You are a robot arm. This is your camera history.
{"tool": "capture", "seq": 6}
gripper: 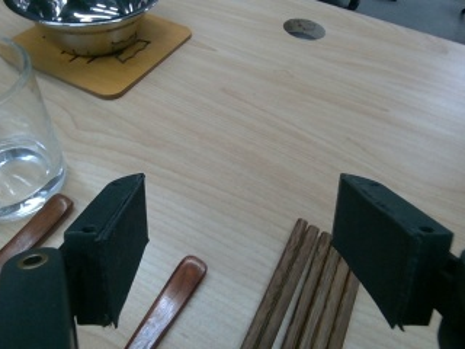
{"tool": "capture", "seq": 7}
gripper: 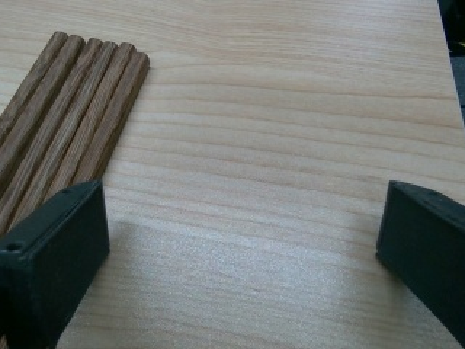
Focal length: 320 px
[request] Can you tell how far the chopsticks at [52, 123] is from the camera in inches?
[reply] 4.4
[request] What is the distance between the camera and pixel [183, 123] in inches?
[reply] 4.8
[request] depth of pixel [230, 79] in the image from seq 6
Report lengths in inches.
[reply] 11.7
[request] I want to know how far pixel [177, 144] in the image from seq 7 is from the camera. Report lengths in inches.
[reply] 4.6
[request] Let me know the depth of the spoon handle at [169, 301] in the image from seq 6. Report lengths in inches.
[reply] 6.6
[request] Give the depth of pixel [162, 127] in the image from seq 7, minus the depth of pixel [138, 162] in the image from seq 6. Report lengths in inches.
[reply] -4.1
